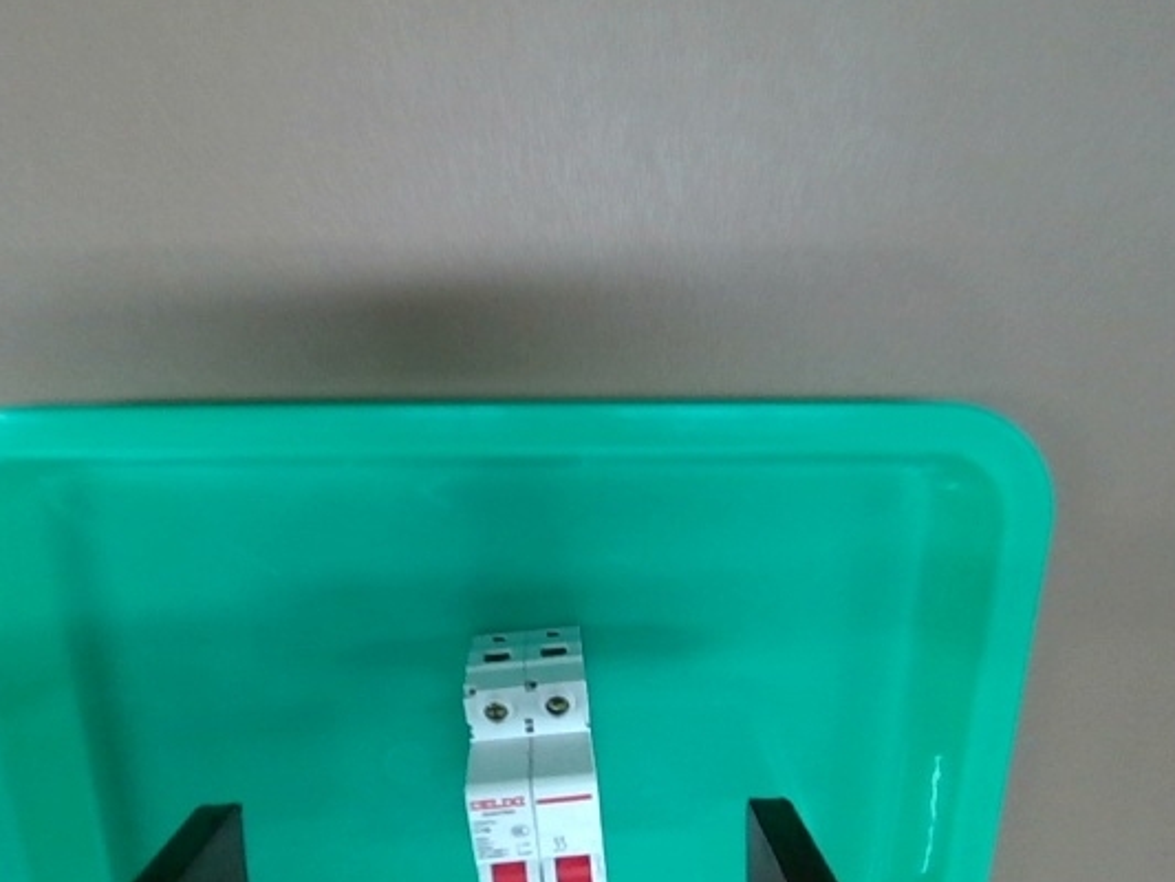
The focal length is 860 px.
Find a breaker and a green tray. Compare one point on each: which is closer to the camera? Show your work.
Breaker: pixel (536, 777), depth ~ 23.3 cm
Green tray: pixel (62, 633), depth ~ 28.2 cm
Compare the depths: 23.3 < 28.2
Closer to the camera: breaker
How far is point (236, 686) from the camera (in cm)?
29.1
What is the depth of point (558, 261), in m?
0.25
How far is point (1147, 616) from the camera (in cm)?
29.0
